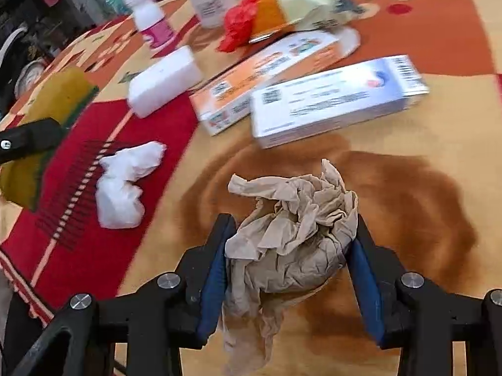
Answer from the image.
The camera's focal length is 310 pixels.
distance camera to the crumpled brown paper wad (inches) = 3.7
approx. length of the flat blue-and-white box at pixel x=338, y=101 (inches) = 5.1
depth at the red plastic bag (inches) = 12.6
